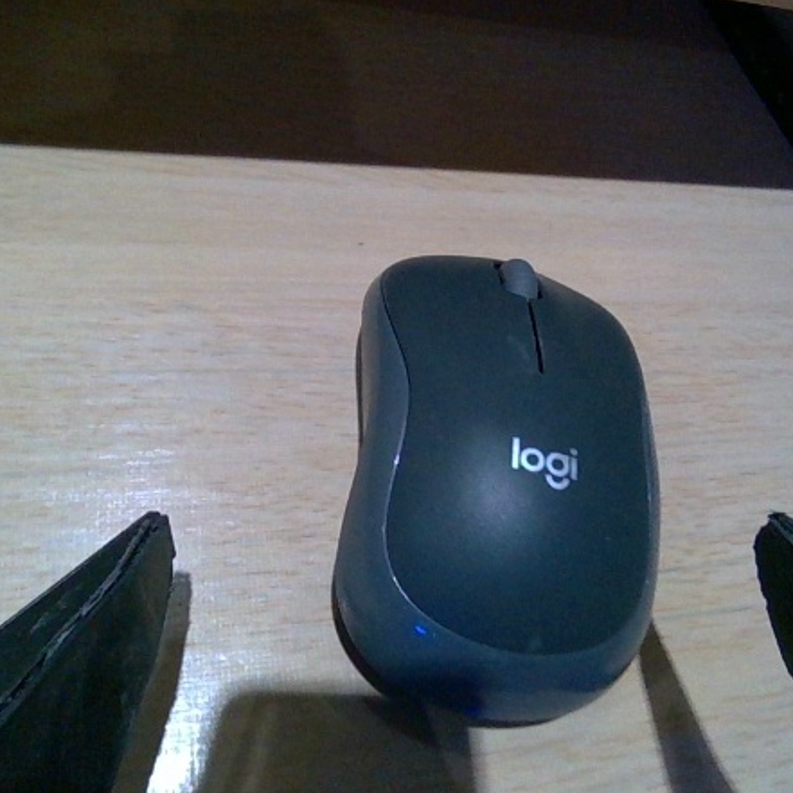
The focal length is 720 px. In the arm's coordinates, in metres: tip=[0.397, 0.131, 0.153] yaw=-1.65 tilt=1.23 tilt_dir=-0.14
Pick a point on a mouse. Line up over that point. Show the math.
Mouse: at (498, 482)
Where the gripper would land: (446, 558)
Gap right in the picture: about 0.008 m
Gap up in the picture: about 0.011 m
Picture right, in the arm's axes = (cos(yaw), sin(yaw)) = (cos(-1.65), sin(-1.65)) = (-0.079, -0.997)
Picture up, in the arm's axes = (-sin(yaw), cos(yaw)) = (0.997, -0.079)
Move = gap right * picture right + gap up * picture up = 0.008 * (-0.079, -0.997) + 0.011 * (0.997, -0.079) = (0.010, -0.009) m
Target = tip + move = (0.397, 0.131) + (0.010, -0.009) = (0.407, 0.122) m
Length of the move = sqrt(0.010^2 + (-0.009)^2) = 0.013 m
Lined up before the move (within 0.02 m)? 0.013 < 0.02, so yes
